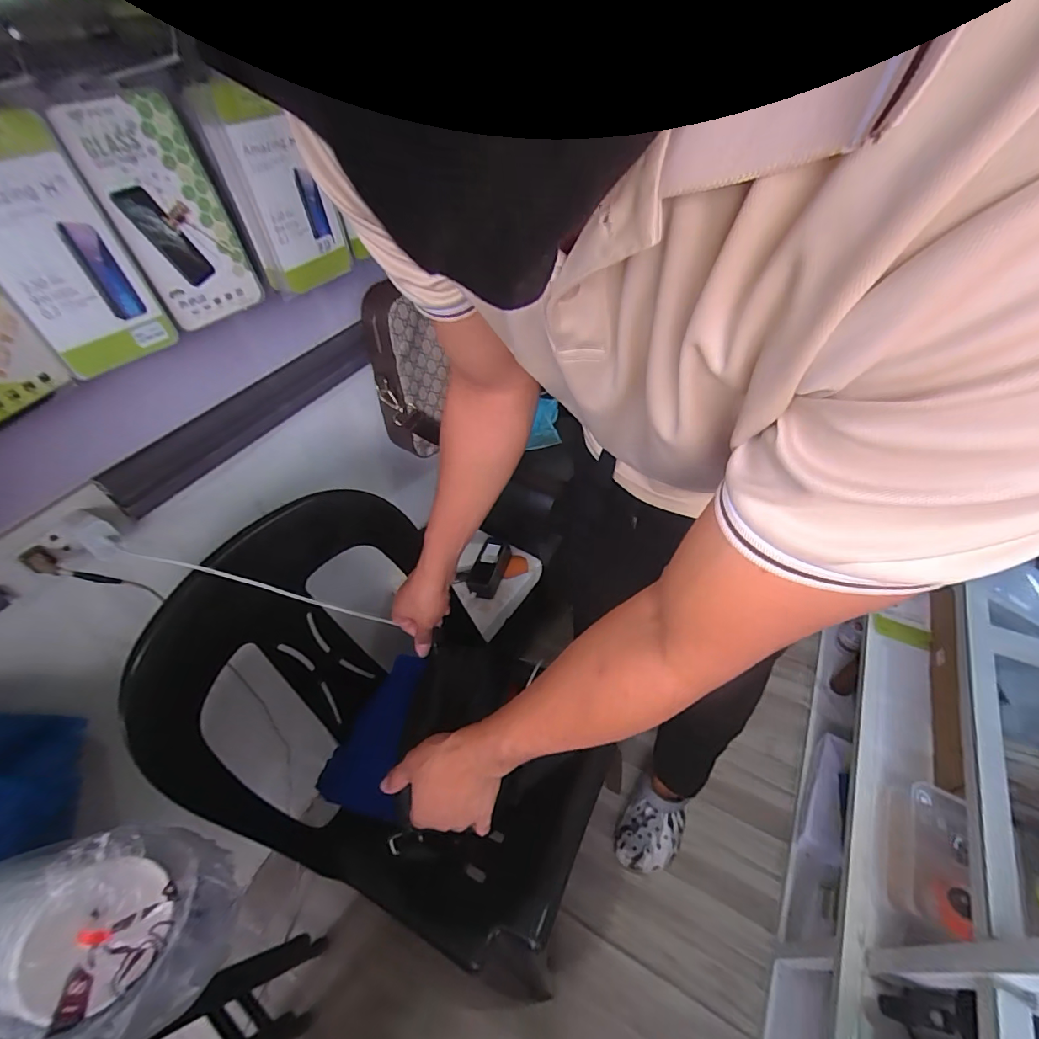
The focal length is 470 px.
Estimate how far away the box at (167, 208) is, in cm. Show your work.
Edge pixels: (95, 95), (229, 317)
True span ≈ 22.8 cm
Span in the image = sqrt((229 - 95)^2 + (317 - 95)^2) = 259 px
Depth = focal length * true span / span in the image = 470 * 22.8 / 259 = 41.4 cm
